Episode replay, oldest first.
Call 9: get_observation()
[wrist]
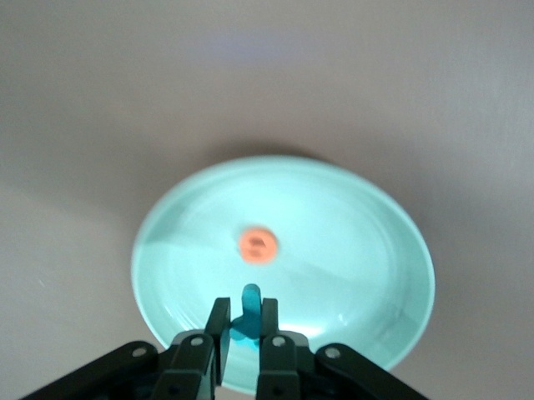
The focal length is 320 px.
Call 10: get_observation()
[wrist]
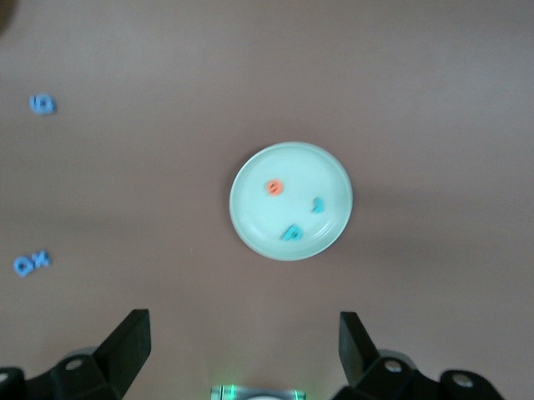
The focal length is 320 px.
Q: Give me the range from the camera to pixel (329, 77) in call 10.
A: Approximately 494mm.
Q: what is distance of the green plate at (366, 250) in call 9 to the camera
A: Close to 215mm.
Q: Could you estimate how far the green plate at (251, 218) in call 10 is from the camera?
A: That's 547mm.
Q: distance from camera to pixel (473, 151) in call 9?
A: I'd estimate 189mm.
